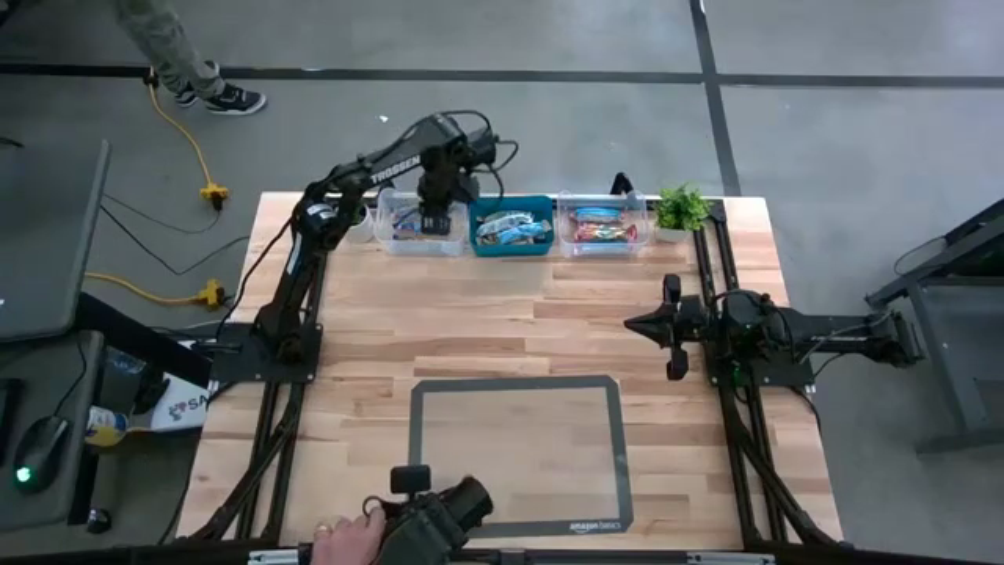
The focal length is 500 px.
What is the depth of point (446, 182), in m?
0.918
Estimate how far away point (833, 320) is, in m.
0.847
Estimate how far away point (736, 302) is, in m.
0.795
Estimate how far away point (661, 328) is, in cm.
87.3
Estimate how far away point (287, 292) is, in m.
0.868
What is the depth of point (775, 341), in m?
0.833
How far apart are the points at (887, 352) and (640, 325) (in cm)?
42.1
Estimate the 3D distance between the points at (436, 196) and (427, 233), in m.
0.072
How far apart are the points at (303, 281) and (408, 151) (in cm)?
28.6
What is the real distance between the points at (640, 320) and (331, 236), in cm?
54.6
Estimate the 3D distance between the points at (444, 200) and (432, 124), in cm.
19.2
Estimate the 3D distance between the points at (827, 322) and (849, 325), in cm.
3.4
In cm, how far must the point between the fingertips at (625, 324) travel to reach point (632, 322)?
1.5
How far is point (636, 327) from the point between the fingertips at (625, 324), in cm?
2.2
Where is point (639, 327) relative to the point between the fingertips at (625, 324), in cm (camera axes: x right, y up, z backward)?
2.1, -0.4, 1.6
